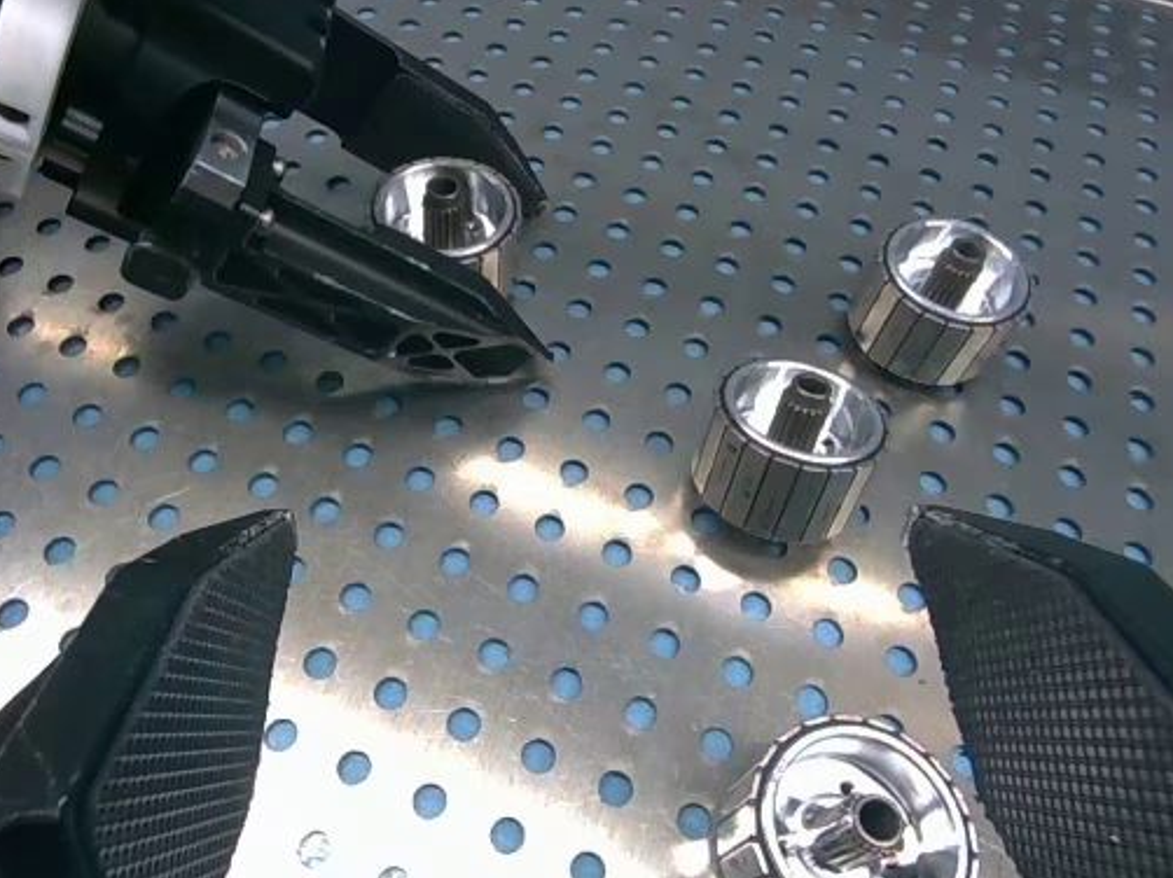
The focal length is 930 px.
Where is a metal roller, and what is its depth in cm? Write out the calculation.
Location: (795, 435)
Endpoints: (761, 535), (816, 369)
Size in the image = sqrt((816 - 761)^2 + (535 - 369)^2) = 175 px
Real size: about 3.8 cm
Depth = focal length * real size / size in the image = 930 * 3.8 / 175 = 20.2 cm
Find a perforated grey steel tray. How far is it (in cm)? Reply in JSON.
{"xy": [536, 657], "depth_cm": 18.8}
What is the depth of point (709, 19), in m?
0.323
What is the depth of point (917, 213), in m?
0.271
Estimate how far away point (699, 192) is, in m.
0.271
